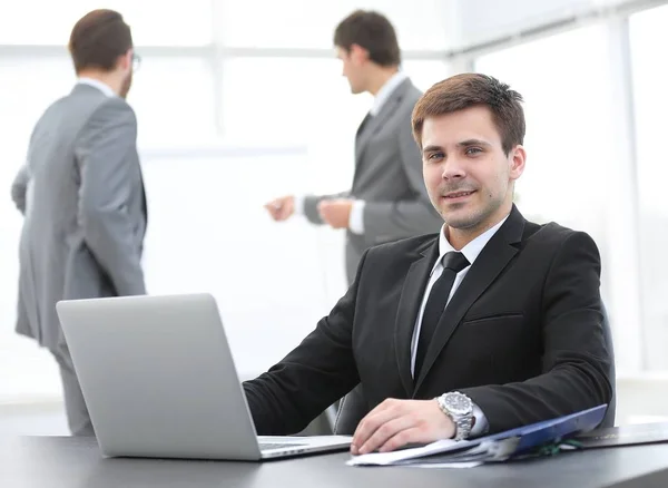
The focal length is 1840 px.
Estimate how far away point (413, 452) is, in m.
2.369
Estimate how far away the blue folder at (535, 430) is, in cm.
236.0
